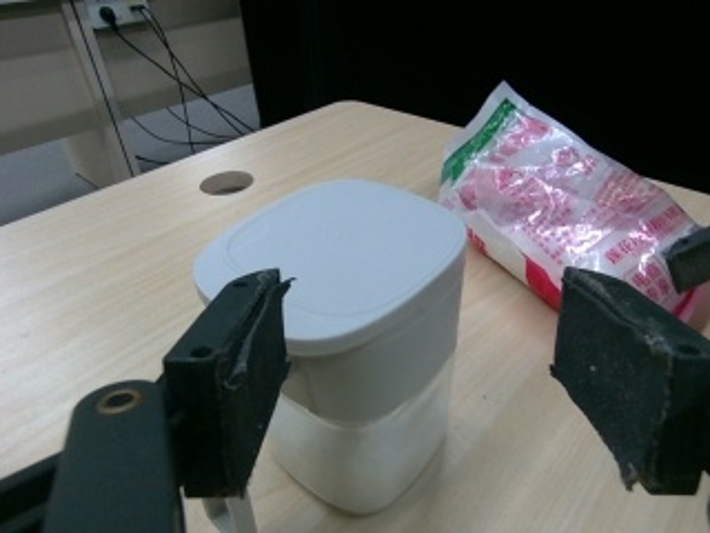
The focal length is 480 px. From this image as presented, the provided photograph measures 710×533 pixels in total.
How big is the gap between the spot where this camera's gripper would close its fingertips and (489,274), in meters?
0.23

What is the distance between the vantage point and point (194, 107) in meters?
1.88

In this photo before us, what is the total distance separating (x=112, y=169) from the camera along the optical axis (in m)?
1.69

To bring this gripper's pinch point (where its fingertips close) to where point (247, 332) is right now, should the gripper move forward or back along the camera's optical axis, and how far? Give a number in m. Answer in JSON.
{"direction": "back", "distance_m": 0.032}

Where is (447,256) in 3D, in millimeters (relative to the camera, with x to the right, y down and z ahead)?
(30, -3, 153)

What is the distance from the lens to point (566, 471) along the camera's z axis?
0.697 feet

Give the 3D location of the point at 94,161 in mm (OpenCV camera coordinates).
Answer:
(-952, -387, 1805)

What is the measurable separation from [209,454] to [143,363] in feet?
0.78

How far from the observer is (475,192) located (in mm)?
323

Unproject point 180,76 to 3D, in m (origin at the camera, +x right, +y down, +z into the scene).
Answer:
(-0.562, -0.616, 1.581)

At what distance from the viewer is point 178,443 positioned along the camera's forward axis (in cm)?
6.9

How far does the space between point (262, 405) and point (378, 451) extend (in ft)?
0.33

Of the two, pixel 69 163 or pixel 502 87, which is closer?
pixel 502 87

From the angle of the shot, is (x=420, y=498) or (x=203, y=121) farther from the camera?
(x=203, y=121)

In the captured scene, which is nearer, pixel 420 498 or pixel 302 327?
pixel 302 327

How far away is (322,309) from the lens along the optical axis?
0.14 m

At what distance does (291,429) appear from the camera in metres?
0.18

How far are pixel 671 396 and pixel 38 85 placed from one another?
5.584 feet

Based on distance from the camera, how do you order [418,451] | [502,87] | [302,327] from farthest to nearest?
[502,87] > [418,451] > [302,327]

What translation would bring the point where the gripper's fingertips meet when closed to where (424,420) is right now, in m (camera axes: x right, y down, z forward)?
(0.011, 0.055, 0.078)

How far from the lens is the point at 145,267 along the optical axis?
1.189 ft

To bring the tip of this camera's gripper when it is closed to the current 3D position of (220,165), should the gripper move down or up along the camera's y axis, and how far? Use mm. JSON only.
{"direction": "up", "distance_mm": 111}

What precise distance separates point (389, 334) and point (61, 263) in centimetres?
32.9

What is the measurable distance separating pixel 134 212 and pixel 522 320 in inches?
13.40

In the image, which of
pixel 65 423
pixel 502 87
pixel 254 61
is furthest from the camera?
pixel 254 61

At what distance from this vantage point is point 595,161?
31.1 cm

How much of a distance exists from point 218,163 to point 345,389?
417 mm
